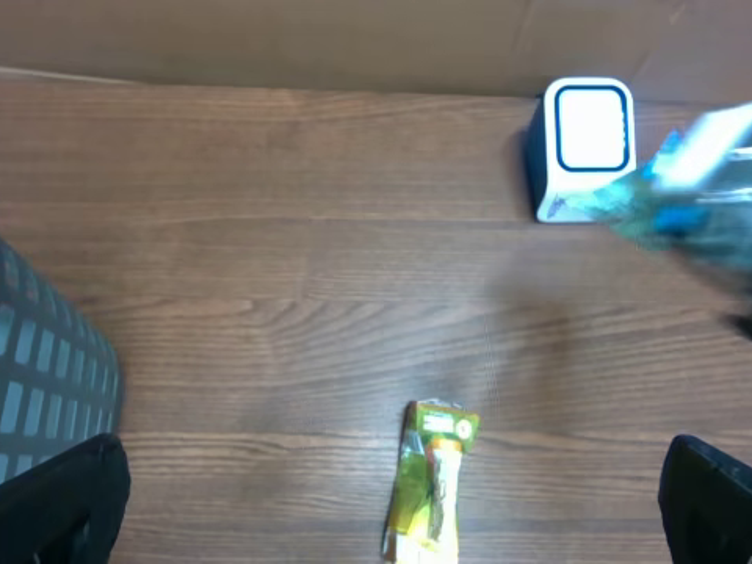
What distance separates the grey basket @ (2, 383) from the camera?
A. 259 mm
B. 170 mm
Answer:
A
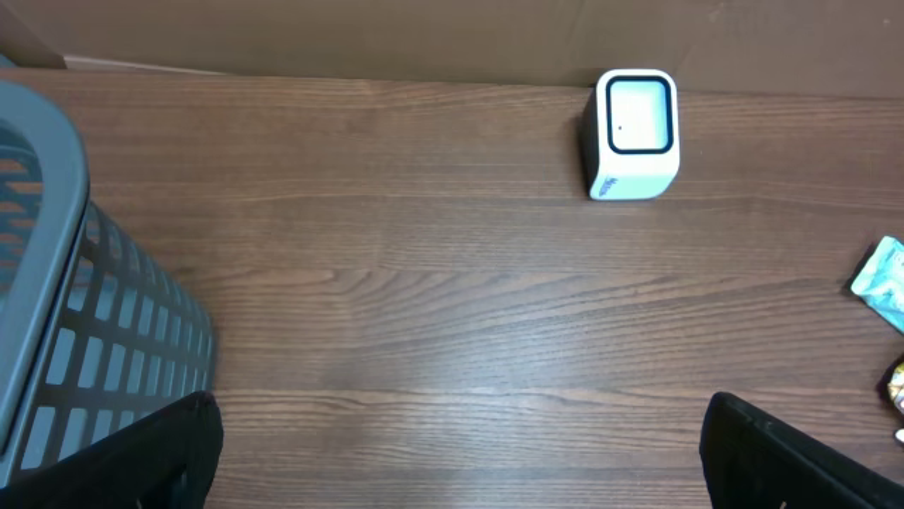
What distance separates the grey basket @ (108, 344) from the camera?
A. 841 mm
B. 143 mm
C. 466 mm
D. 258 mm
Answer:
D
